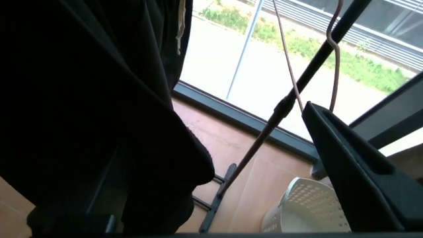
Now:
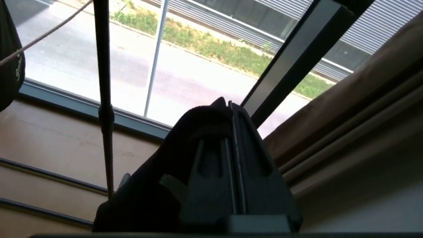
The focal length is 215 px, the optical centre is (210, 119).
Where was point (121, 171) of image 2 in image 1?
hidden
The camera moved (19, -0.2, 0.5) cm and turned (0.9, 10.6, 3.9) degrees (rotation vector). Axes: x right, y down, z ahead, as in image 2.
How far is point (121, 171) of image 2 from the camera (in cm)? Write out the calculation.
Match in image 1: hidden, so can't triangulate
Depth: about 120.9 cm
